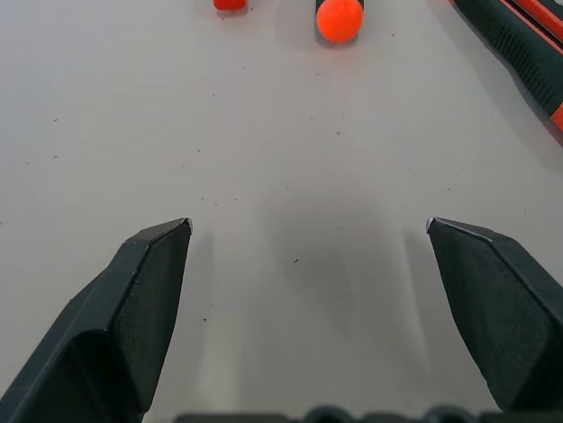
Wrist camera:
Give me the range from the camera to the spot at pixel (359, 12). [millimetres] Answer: 160 millimetres
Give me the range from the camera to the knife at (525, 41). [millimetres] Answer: 152 millimetres
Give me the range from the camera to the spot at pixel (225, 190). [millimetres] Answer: 136 millimetres
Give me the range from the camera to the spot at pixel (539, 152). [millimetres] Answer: 137 millimetres
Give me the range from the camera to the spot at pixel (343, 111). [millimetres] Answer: 154 millimetres
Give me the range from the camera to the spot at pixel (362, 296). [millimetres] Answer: 114 millimetres
